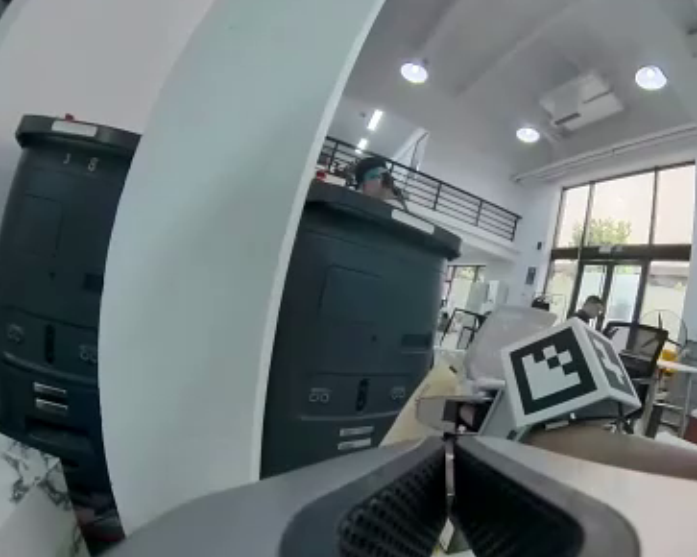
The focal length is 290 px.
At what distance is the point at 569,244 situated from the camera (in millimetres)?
4796

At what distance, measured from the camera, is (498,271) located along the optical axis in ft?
20.097

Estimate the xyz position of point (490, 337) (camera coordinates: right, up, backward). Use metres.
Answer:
(0.696, -0.297, -1.308)

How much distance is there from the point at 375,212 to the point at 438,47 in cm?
523.5

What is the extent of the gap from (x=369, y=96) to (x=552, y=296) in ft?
18.274

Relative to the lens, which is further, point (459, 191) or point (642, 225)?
point (459, 191)

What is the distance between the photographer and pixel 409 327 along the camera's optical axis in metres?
0.768

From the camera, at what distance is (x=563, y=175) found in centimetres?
497.7

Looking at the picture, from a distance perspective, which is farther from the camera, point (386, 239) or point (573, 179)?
point (573, 179)

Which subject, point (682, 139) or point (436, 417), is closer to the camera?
point (436, 417)

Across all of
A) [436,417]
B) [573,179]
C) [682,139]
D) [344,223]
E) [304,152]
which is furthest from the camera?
[573,179]

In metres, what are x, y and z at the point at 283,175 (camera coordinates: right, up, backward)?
(-0.080, 0.120, -0.351)

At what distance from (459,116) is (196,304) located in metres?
6.622

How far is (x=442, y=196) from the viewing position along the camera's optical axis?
18.995 feet

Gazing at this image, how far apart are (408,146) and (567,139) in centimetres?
339.5

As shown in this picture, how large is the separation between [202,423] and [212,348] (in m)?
0.099

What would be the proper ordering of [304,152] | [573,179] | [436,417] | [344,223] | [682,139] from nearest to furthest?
[436,417], [304,152], [344,223], [682,139], [573,179]

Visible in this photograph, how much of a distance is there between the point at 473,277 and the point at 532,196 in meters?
2.473

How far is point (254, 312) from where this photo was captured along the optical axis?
354 mm

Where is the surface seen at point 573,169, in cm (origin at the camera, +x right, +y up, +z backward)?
(450.8, 244.0, -467.0)

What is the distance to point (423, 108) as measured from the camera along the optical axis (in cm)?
537.1

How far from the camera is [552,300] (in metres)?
4.943

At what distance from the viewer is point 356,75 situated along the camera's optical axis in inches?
201.36
